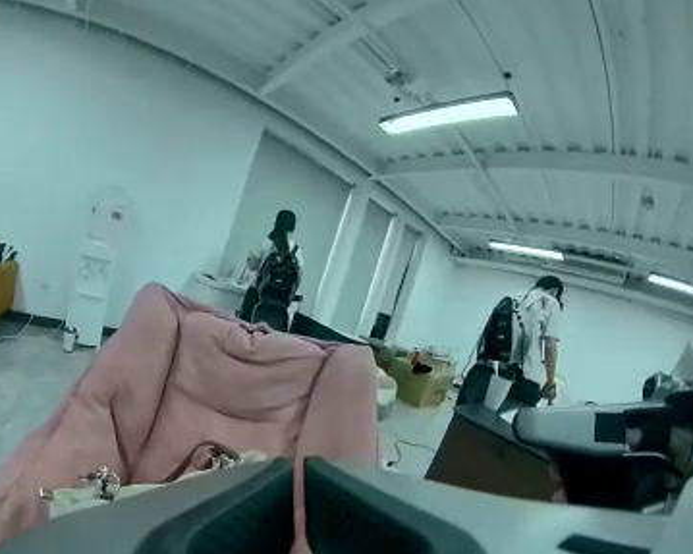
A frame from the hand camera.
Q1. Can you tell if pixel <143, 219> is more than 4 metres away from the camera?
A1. No.

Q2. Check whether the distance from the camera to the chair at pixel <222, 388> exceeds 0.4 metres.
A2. Yes.

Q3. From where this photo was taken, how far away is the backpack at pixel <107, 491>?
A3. Approximately 0.20 metres.

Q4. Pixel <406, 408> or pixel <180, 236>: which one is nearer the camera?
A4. Pixel <180, 236>.

